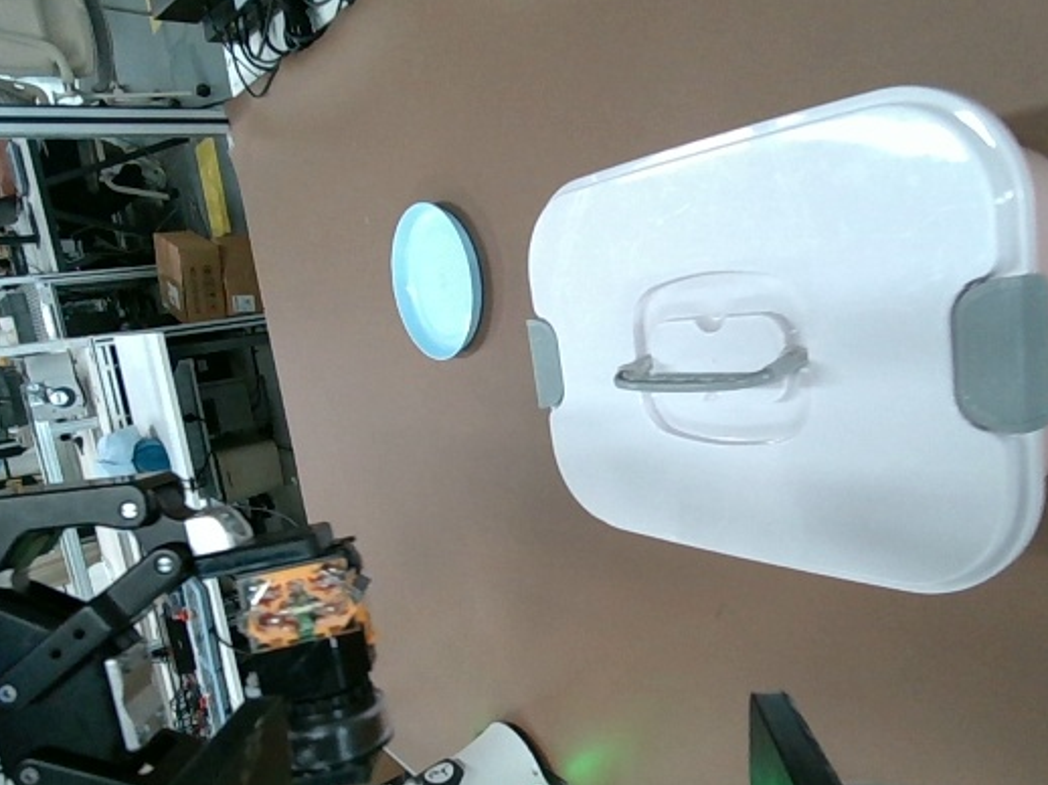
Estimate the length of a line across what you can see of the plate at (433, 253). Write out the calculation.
True size ≈ 18.4 cm
Opposite edges: (438, 207), (438, 359)
Size in the image = 359 - 207 = 152 px
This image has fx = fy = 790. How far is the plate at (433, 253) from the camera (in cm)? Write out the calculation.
Distance from the camera = focal length · true size / size in the image = 790 · 18.4 / 152 = 95.6 cm
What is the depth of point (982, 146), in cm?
31.6
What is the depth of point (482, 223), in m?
0.860
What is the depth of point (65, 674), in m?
0.277
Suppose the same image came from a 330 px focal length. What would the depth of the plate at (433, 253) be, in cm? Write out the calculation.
Distance from the camera = focal length · true size / size in the image = 330 · 18.4 / 152 = 39.9 cm
